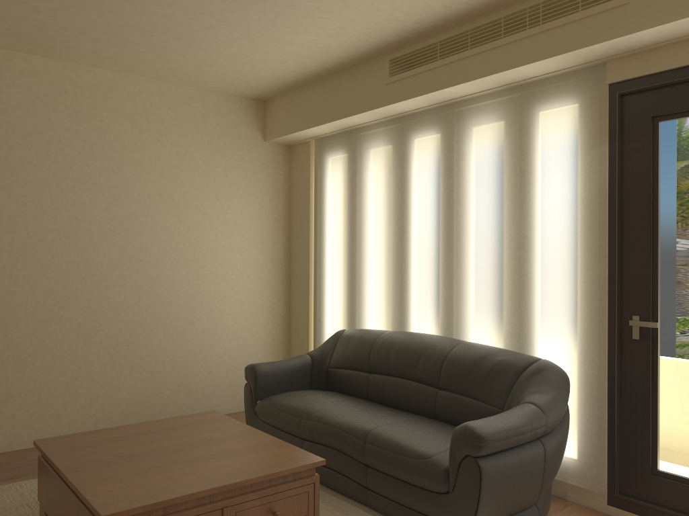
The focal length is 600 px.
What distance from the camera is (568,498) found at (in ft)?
11.8

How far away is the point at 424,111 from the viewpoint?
14.9 feet

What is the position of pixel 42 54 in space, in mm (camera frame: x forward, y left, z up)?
(4547, 2305, 1551)

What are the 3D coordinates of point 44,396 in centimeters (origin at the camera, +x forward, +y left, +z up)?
(461, 232, -107)

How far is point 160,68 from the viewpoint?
4.86 m

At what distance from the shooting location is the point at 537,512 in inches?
125

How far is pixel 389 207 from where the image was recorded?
4840mm

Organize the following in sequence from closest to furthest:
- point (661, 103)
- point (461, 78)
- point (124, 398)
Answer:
point (661, 103), point (461, 78), point (124, 398)

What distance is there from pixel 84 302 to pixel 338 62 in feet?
9.13

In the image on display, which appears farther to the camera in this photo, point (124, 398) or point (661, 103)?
point (124, 398)

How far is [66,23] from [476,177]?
293 centimetres

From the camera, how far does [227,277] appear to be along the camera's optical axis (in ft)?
18.3

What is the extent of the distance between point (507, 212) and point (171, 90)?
10.3ft

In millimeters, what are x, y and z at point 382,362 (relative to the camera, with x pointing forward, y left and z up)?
(4259, -271, -747)

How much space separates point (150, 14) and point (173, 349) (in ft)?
9.13

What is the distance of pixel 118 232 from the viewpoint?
4961 millimetres

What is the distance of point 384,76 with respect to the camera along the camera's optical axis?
4465mm

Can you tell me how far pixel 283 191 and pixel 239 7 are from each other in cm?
245

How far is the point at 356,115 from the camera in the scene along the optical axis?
4763 mm

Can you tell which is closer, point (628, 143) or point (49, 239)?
point (628, 143)

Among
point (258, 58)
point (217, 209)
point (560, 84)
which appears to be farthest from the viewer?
point (217, 209)

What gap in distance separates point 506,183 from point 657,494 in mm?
2013

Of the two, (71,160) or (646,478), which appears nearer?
(646,478)
